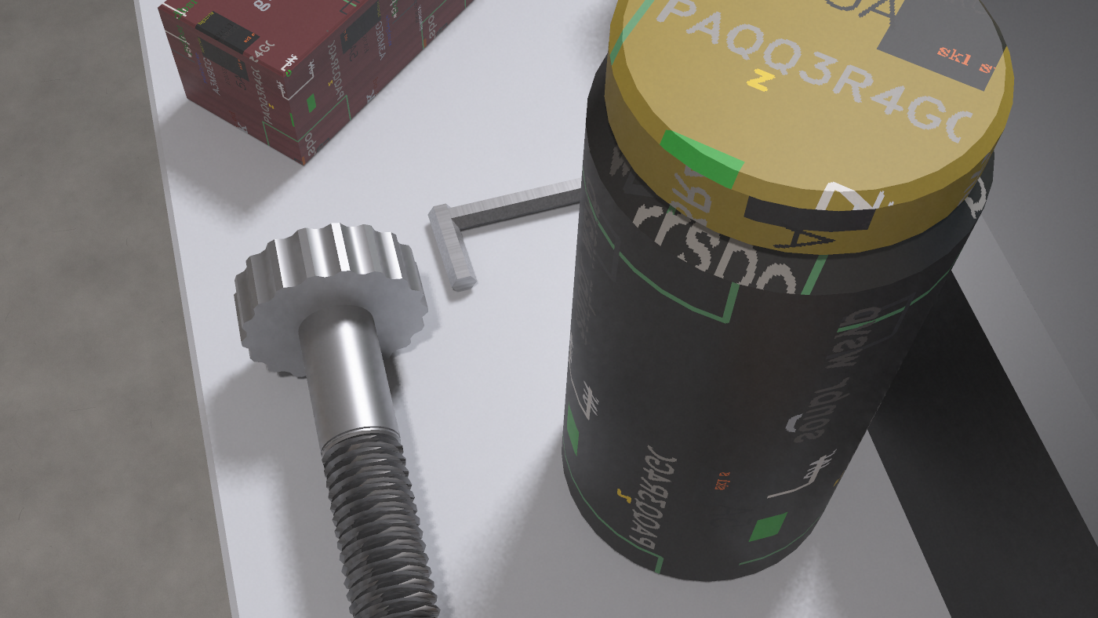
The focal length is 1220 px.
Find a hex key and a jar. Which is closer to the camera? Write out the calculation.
Hex key: pixel (487, 213), depth ≈ 35.7 cm
Jar: pixel (761, 256), depth ≈ 19.1 cm
Compare the depths: 19.1 < 35.7
Closer to the camera: jar
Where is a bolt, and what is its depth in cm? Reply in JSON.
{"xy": [336, 336], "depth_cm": 30.0}
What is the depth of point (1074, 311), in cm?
34.7
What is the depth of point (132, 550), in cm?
99.1
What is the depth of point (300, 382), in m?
0.331
